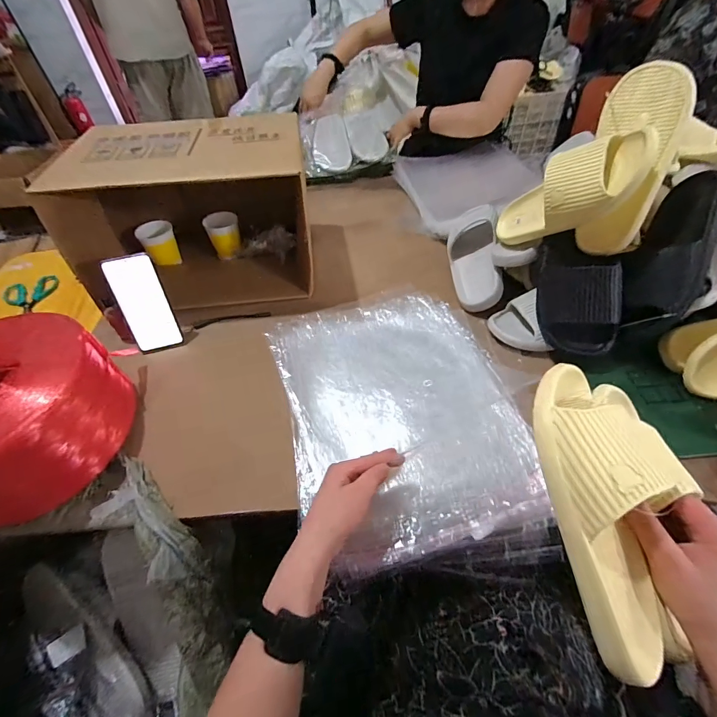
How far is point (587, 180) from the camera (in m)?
0.535
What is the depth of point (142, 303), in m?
0.603
